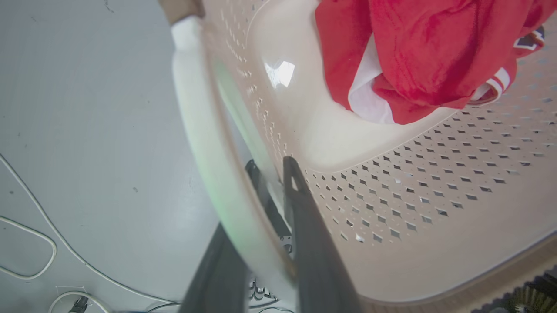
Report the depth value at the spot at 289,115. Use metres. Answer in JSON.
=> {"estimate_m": 0.250}
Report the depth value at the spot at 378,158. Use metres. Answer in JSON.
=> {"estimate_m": 0.266}
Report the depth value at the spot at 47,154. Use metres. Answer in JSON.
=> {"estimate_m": 0.487}
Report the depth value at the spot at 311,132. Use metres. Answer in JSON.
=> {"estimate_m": 0.262}
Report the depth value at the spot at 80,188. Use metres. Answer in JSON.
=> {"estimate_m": 0.489}
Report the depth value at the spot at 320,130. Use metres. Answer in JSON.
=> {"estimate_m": 0.262}
